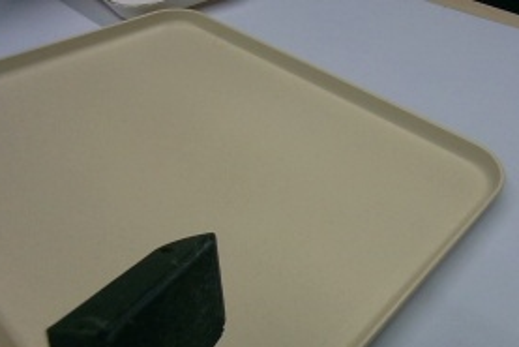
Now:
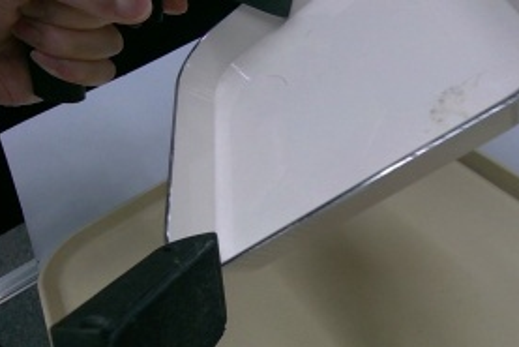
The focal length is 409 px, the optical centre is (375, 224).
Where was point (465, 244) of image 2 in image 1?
[263, 102]
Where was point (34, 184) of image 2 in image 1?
out of view
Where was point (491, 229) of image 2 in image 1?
[283, 95]
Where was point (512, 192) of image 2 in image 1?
[300, 75]
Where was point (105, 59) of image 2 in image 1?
out of view
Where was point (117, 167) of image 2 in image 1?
out of view
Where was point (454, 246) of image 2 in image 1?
[255, 104]
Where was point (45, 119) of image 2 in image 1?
out of view
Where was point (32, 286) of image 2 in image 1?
out of view
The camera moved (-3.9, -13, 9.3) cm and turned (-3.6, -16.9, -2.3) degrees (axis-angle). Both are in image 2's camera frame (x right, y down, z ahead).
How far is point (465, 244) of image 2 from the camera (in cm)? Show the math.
Same point in image 1: (263, 102)
Lens distortion: small
With the camera's turn undone = (263, 102) rotated by (3.6, 16.9, 2.3) degrees = (391, 76)
Shift in y = 76 - 244 = -168 px
Pixels from centre = 76 - 224 = -148 px
Depth = (focal length * move down - pixels from centre * move ahead) / shift = (409 * (-13) - (-148) * 9.3) / (-168) = (-5317 - (-1376.4)) / (-168) = -3940.6 / (-168) = 23.5 cm
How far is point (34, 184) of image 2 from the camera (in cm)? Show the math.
Same point in image 1: out of view, so can't triangulate
Depth ≈ 33.9 cm
